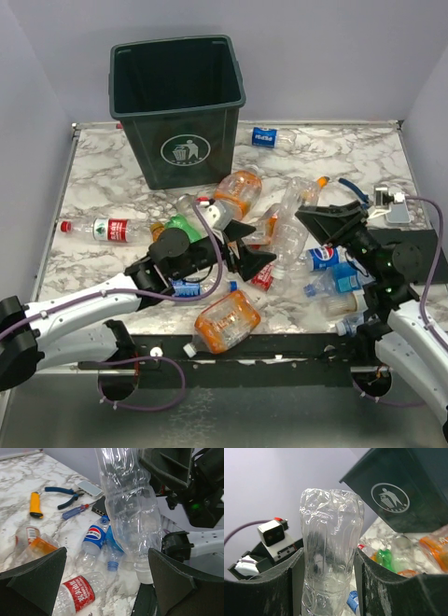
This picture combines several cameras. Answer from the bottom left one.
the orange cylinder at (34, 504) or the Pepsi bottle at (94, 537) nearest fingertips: the Pepsi bottle
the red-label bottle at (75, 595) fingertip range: 0.195 m
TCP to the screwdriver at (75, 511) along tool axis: 0.305 m
